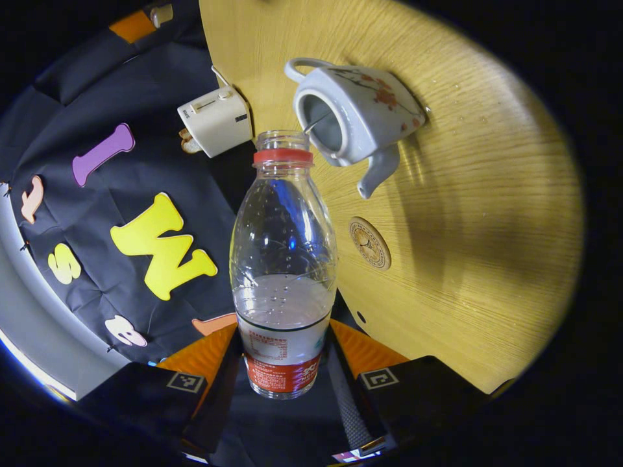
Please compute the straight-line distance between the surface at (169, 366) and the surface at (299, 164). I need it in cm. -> Approximately 13.2 cm.
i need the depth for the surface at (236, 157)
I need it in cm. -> The surface at (236, 157) sits about 58.3 cm away.
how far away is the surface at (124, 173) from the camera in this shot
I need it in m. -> That's 0.470 m.
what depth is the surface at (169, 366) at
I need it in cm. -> It's roughly 6.3 cm from the lens.
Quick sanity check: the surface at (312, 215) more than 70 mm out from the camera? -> Yes.
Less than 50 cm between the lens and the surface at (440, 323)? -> Yes.
